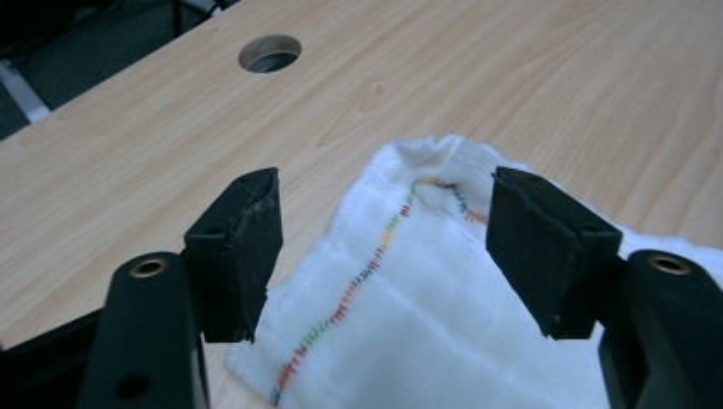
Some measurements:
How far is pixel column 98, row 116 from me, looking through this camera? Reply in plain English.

It's about 26.1 centimeters away.

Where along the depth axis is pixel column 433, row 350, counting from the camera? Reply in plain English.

Roughly 15.7 centimeters from the viewpoint.

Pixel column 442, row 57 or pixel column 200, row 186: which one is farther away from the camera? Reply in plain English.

Pixel column 442, row 57.

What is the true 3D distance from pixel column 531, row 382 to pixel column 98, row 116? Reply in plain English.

Roughly 30.9 centimeters.

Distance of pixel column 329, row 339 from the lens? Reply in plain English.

Estimated at 16.3 centimeters.

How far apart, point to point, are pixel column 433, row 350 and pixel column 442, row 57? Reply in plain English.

Approximately 20.5 centimeters.

